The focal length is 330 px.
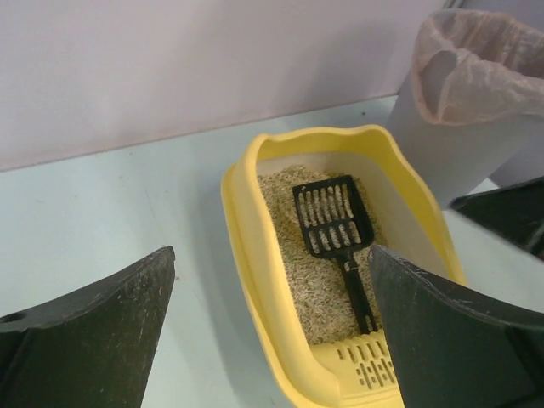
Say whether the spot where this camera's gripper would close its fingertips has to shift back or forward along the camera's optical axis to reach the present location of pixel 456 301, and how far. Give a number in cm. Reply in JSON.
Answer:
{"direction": "back", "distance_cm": 6.8}

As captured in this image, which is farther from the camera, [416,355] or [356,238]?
[356,238]

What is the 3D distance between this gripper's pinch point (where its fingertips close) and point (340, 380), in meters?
0.238

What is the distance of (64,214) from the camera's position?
47.4 centimetres

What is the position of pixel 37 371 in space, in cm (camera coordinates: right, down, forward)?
(-4.5, 3.2, 6.3)

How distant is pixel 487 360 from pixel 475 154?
0.514 m

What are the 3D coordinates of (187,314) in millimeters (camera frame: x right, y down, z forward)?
(-112, 137, 422)

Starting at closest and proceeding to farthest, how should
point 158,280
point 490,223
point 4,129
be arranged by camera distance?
1. point 158,280
2. point 490,223
3. point 4,129

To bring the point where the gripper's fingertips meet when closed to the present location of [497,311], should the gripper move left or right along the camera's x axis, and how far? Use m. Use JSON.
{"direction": "right", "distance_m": 0.051}

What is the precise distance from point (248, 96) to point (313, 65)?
147 millimetres

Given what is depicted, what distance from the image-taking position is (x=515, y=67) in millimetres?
557

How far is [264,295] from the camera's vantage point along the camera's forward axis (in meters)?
0.353

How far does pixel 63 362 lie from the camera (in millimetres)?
70

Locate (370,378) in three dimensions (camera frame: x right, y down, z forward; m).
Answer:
(0.095, 0.171, 0.328)

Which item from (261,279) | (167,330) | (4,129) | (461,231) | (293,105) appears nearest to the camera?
(261,279)

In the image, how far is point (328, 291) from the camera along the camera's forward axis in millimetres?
454

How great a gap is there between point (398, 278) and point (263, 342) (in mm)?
262

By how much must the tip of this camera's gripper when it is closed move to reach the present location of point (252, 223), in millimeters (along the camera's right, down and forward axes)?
(-23, 2, 227)

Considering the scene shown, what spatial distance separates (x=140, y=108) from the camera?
0.552 m

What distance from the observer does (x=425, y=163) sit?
54.6cm

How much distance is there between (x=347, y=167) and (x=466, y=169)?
0.187 m

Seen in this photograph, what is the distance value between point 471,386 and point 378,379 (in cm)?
30.0

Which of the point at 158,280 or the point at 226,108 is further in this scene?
the point at 226,108

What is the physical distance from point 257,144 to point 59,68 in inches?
11.66

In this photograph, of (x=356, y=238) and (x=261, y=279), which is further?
(x=356, y=238)

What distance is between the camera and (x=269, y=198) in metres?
0.526

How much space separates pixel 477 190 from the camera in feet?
2.229
